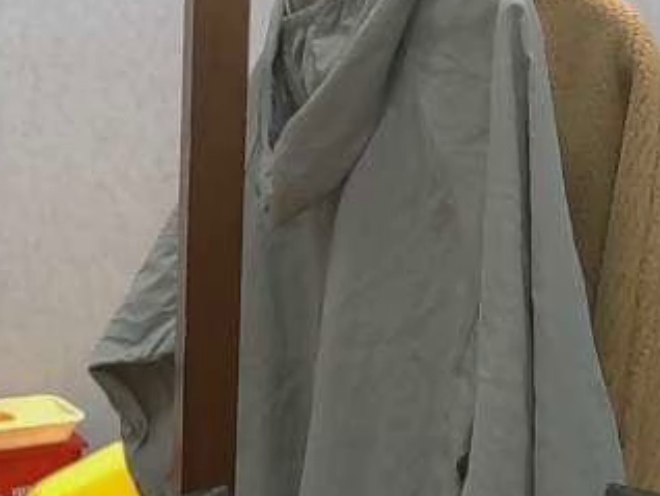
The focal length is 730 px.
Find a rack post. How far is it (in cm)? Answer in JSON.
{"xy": [210, 173], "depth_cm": 54.3}
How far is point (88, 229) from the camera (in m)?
1.70
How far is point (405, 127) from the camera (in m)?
0.45
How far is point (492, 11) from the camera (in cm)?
39.5
